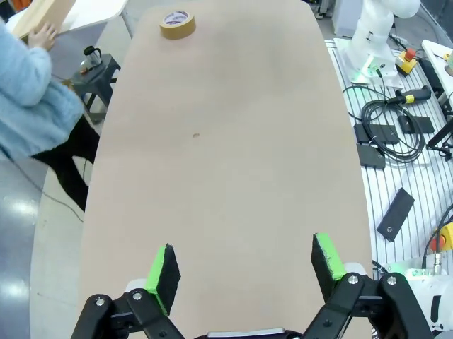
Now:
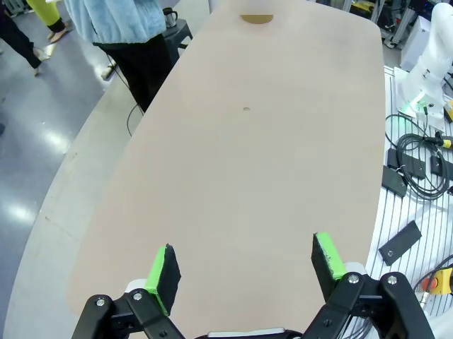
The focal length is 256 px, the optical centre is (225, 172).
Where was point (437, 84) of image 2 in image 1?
[384, 43]
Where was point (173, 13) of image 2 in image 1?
[96, 51]
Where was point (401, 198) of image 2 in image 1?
[382, 169]
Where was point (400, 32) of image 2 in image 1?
[326, 0]
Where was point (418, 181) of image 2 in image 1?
[394, 147]
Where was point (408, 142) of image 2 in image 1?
[371, 110]
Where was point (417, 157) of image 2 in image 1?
[385, 122]
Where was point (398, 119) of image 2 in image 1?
[354, 90]
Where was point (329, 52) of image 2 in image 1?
[265, 45]
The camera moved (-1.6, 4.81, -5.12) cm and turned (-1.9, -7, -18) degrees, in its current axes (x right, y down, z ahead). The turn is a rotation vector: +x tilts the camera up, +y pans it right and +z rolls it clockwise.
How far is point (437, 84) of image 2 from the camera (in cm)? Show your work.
Same point in image 1: (384, 43)
Lens distortion: too large to triangulate
Depth by eye ≈ 61.1 cm
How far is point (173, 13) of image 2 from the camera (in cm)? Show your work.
Same point in image 1: (96, 51)
Lens distortion: too large to triangulate
Depth by eye ≈ 137.0 cm
